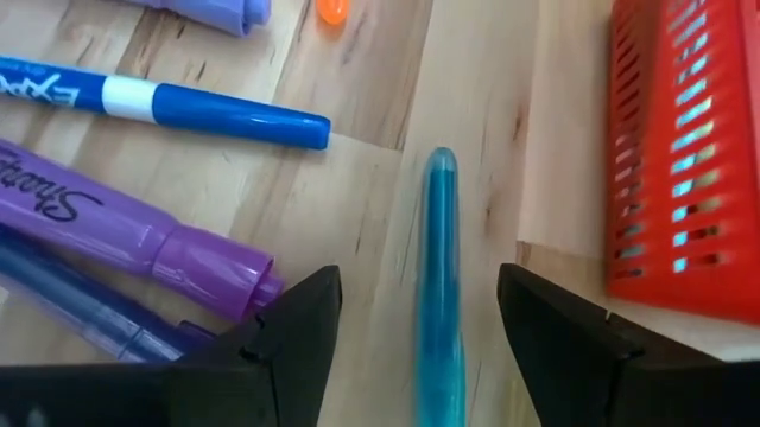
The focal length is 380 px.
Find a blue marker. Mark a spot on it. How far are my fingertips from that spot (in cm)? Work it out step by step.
Where the fingertips would meet: at (425, 277), depth: about 10.9 cm
Blue marker: at (179, 104), depth: about 9.4 cm
Forward = object depth - fingertip depth = 9.4 - 10.9 = -1.5 cm
Right of the fingertips: about -6.2 cm
Down from the fingertips: about -4.5 cm
Total distance = sqrt(forward^2 + right^2 + down^2) = sqrt((-1.5)^2 + (-6.2)^2 + (-4.5)^2) = 7.8 cm
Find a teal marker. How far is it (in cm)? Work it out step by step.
Location: (442, 285)
Opposite edges: (418, 287), (458, 287)
Apparent span = 458 - 418 = 40 px
Physical span: about 1.1 cm
Distance = focal length * physical span / apparent span = 380 * 1.1 / 40 = 10.5 cm
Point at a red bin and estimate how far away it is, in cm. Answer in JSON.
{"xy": [683, 155], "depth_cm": 9.7}
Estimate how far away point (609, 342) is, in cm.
6.2
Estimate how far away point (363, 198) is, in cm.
11.2
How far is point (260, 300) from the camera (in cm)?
8.8
